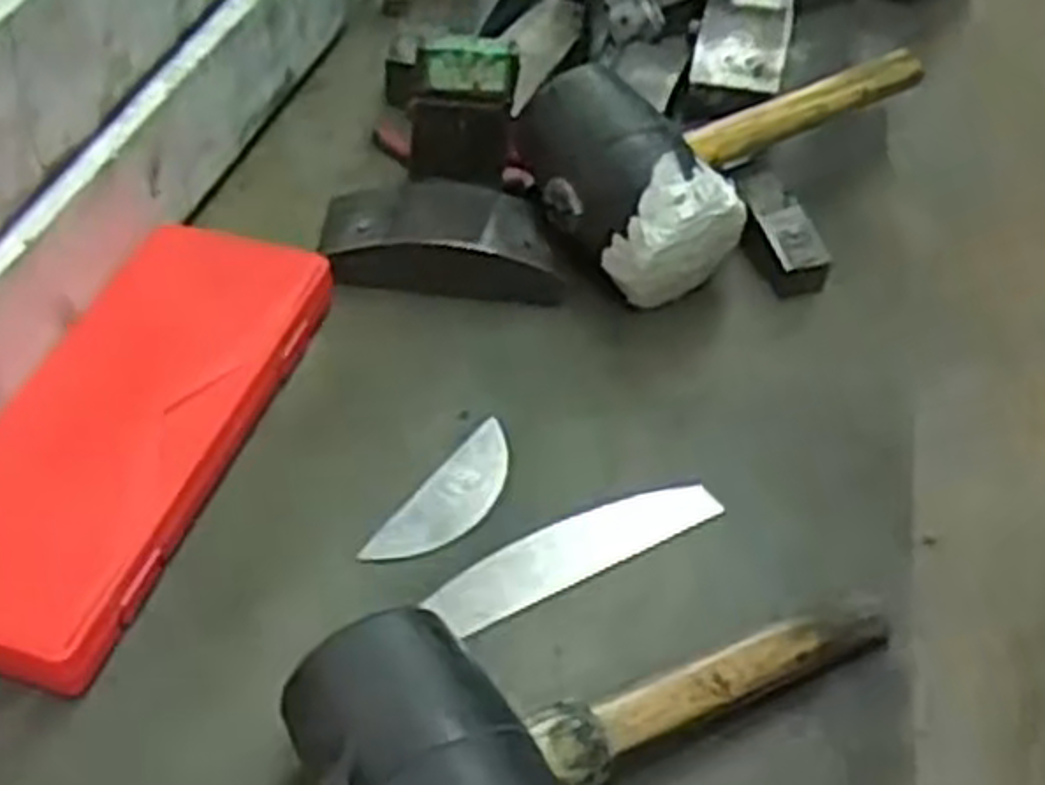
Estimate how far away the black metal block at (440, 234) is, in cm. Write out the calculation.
Opposite edges: (320, 234), (555, 260)
Physical size ≈ 12.3 cm
Apparent size = √((555 − 320)² + (260 − 234)²) = 236 px
Focal length ≈ 1240 px
Depth = focal length × physical size ÷ apparent size = 1240 × 12.3 ÷ 236 = 64.6 cm
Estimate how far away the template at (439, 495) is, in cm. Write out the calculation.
Opposite edges: (499, 421), (361, 560)
Physical size ≈ 8.5 cm
Apparent size = √((499 − 361)² + (560 − 421)²) = 196 px
Depth = focal length × physical size ÷ apparent size = 1240 × 8.5 ÷ 196 = 53.8 cm
